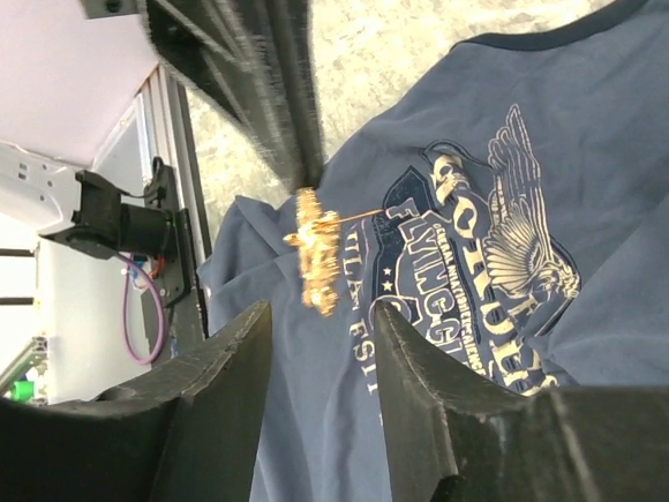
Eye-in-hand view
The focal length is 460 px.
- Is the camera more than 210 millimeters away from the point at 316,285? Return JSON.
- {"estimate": false}
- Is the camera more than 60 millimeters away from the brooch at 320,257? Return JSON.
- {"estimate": true}
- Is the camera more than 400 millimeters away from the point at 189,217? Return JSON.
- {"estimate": true}
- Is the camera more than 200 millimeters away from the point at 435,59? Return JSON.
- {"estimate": true}
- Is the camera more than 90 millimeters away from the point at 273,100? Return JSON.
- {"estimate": true}
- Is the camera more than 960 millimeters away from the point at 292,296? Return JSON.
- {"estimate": false}
